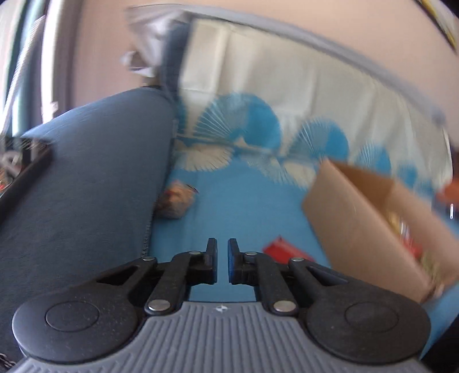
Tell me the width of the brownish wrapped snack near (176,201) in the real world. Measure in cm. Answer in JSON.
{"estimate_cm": 7.3}
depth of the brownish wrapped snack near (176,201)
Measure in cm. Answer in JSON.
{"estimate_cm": 31.9}
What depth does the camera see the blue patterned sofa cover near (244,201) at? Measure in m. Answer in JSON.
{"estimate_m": 0.435}
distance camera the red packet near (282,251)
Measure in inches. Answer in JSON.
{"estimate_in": 12.8}
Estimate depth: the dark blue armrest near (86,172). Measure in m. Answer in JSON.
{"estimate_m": 0.140}
